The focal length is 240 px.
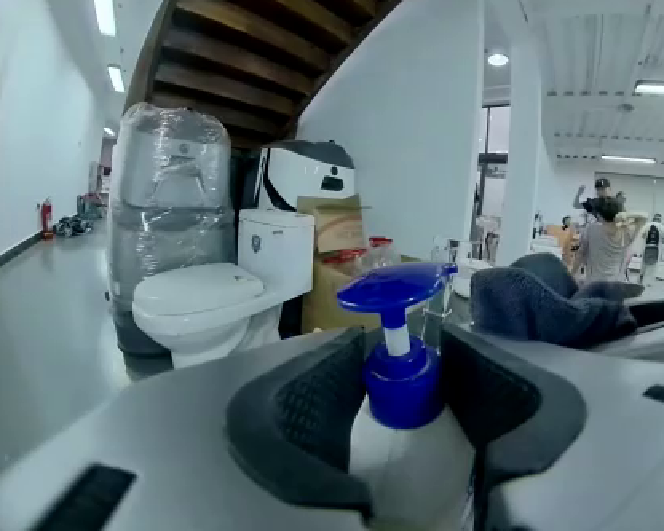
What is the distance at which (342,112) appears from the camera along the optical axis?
1.589 meters

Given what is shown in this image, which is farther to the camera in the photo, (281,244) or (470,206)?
(470,206)

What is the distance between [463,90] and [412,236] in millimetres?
865

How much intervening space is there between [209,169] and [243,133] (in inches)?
54.32

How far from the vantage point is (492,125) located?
3745 mm

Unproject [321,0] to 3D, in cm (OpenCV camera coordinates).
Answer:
(-20.2, -166.8, 102.3)

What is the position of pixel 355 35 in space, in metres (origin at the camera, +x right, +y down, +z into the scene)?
(0.061, -1.615, 1.251)

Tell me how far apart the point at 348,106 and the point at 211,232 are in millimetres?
1267

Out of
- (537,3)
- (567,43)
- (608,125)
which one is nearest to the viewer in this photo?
(537,3)

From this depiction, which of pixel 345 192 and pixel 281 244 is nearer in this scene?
pixel 281 244

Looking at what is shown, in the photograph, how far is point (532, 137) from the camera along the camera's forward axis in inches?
48.13

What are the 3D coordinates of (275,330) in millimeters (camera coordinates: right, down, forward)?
(-266, 305, 1176)

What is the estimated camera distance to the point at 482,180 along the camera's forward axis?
4232mm

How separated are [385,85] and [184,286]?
1.544 metres

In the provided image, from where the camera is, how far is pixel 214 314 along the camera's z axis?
789 millimetres

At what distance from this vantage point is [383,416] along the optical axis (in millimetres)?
92

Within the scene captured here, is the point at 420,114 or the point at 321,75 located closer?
the point at 420,114

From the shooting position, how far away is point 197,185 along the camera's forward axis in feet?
3.303

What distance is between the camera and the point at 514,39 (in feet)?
3.367

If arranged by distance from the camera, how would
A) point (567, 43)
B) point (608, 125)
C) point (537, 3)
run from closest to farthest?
point (537, 3), point (567, 43), point (608, 125)

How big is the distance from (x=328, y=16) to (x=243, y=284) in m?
1.706

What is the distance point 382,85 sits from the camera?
4.196ft

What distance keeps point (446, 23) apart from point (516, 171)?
120.2 cm
